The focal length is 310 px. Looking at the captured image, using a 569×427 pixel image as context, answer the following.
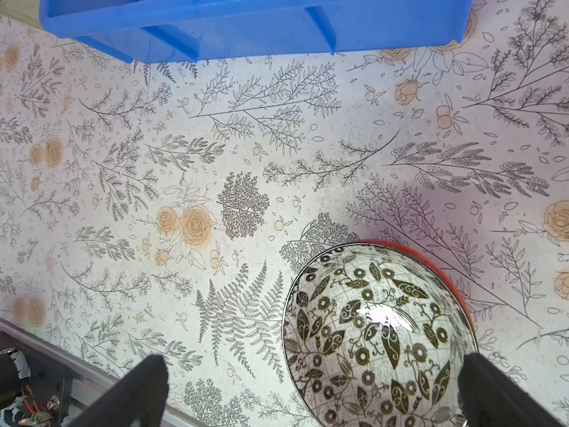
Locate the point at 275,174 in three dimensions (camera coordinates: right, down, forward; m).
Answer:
(-0.007, -0.035, 0.294)

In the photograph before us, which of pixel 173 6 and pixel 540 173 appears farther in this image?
pixel 173 6

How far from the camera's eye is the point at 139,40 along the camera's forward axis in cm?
29.6

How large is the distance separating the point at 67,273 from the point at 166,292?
0.170 m

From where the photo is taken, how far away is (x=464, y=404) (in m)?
0.091

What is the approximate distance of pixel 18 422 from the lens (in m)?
0.435

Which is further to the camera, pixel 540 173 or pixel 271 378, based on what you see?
pixel 271 378

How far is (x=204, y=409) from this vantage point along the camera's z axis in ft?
1.076

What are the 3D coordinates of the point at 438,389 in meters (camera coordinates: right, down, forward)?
(0.095, 0.101, 0.184)

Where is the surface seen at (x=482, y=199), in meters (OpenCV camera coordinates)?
(0.148, -0.010, 0.215)

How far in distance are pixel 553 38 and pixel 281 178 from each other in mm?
231

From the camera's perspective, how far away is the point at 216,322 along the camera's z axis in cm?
32.3

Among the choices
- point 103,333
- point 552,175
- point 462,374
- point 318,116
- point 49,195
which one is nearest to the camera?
point 462,374

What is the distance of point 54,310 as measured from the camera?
44.1cm

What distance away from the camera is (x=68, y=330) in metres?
0.427

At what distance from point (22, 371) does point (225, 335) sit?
312 millimetres

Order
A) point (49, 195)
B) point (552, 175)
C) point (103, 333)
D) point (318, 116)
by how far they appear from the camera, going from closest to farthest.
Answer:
point (552, 175)
point (318, 116)
point (103, 333)
point (49, 195)

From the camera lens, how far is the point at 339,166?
26.5cm

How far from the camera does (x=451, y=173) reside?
225 mm

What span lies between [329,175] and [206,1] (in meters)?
0.151

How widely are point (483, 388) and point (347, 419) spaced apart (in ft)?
0.465

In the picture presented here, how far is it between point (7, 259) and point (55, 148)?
0.582 ft

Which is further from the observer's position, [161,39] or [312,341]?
[161,39]
